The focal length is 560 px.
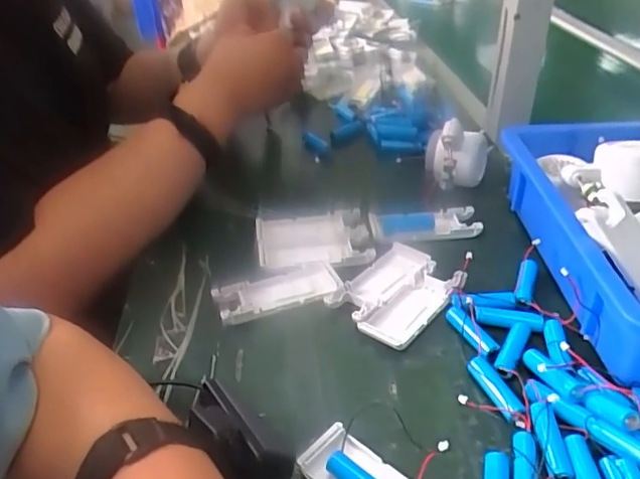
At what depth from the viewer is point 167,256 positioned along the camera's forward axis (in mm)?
527

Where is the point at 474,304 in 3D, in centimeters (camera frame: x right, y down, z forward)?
(12.3, 5.2, 44.4)

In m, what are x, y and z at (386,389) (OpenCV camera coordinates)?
(0.048, 0.107, 0.398)

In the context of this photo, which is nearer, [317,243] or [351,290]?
[351,290]

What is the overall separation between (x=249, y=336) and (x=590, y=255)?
10.36 inches

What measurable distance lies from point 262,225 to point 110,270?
0.483 feet

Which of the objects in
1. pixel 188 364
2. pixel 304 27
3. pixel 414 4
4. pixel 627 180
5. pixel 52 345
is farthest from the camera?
pixel 414 4

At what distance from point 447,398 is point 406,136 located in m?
0.386

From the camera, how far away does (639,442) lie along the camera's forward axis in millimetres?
328

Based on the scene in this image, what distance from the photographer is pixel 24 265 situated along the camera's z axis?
47.9 centimetres

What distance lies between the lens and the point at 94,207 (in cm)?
49.7

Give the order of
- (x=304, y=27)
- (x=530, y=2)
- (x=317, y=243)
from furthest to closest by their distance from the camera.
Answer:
(x=304, y=27)
(x=530, y=2)
(x=317, y=243)

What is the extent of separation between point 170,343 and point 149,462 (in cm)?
17.9

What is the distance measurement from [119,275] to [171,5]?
1.544m

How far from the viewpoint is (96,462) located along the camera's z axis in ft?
0.901

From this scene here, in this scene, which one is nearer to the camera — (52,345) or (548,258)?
(52,345)

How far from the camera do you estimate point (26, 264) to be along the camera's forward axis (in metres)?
0.479

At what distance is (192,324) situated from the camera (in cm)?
45.5

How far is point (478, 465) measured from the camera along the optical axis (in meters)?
0.348

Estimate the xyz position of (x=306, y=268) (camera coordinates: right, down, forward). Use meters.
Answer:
(-0.012, 0.026, 0.508)

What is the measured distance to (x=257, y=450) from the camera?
0.298 m

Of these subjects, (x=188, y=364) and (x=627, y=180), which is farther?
(x=627, y=180)

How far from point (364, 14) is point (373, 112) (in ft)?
1.445
